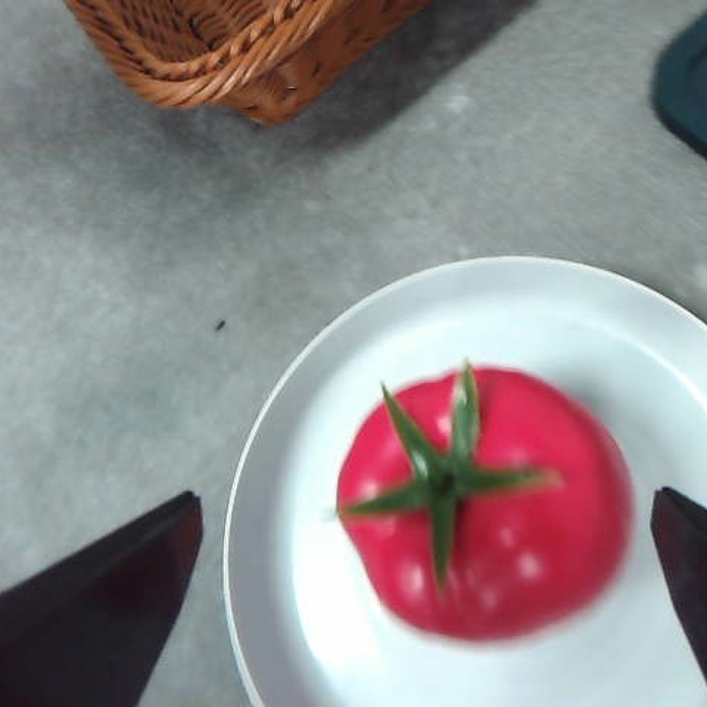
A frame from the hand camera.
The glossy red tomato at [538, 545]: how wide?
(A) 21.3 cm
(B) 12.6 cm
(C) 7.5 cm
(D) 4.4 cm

C

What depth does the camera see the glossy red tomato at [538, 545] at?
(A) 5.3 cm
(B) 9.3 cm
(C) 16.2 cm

C

